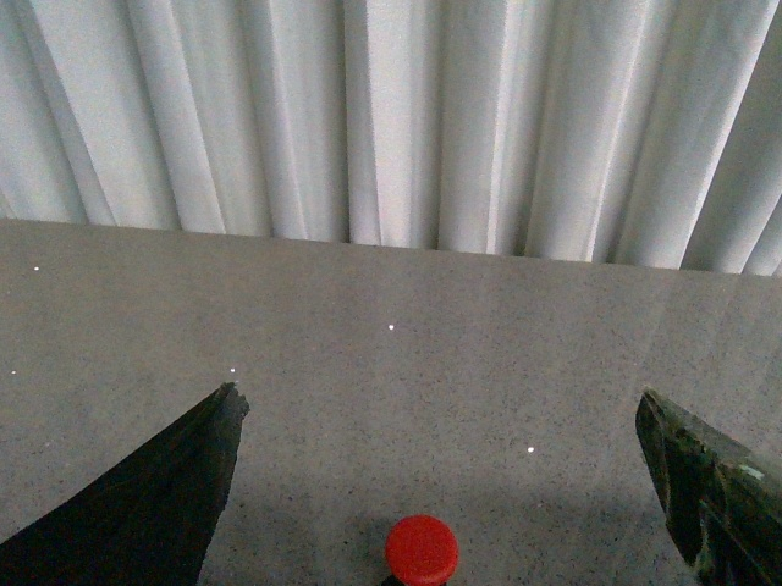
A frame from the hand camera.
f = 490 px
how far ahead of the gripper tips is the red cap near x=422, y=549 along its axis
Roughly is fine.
Roughly 3 in ahead of the tips.
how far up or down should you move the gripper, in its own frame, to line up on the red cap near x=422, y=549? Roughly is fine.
Move 6 in down.
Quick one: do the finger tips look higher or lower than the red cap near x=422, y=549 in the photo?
The finger tips are higher in the photo.
